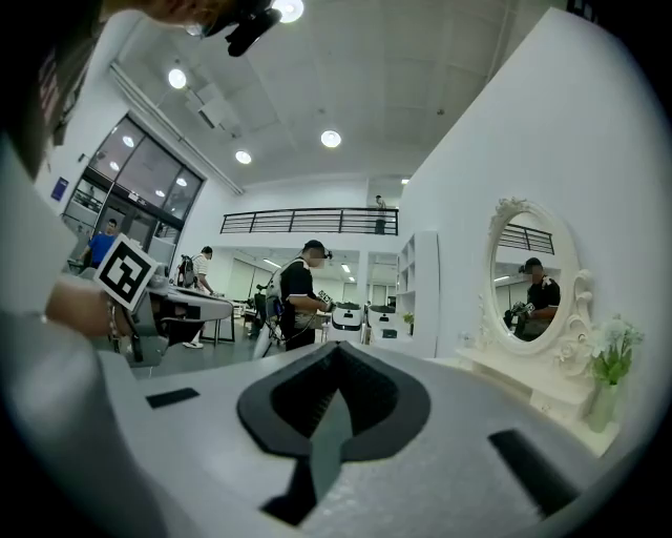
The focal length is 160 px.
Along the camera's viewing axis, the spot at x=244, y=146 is four hundred twelve centimetres out.
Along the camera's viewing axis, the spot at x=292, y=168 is four hundred eighty-eight centimetres out.
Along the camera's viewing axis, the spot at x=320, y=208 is four hundred fifty-nine centimetres out.
